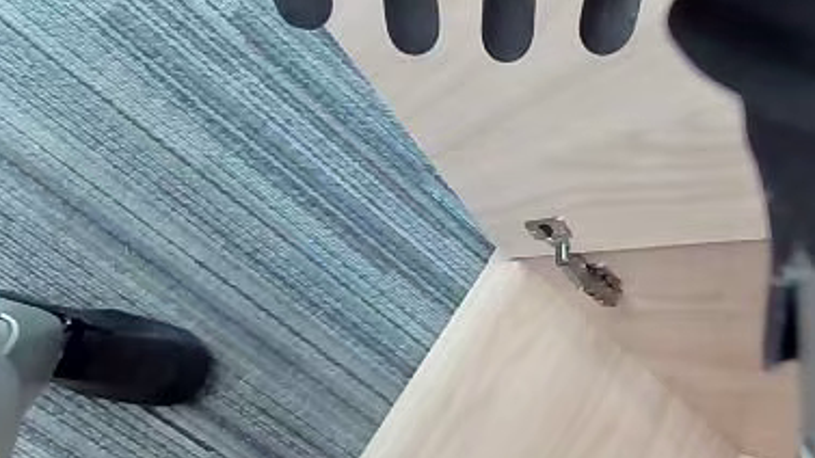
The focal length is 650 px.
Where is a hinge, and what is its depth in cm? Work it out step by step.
Pixel: (586, 275)
Opposite edges: (537, 219), (618, 303)
Size in the image = sqrt((618 - 537)^2 + (303 - 219)^2) = 117 px
Physical size ≈ 10.6 cm
Distance from the camera = focal length * physical size / size in the image = 650 * 10.6 / 117 = 58.9 cm
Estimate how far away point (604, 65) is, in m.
0.385
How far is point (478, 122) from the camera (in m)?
0.534
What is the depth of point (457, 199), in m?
0.716
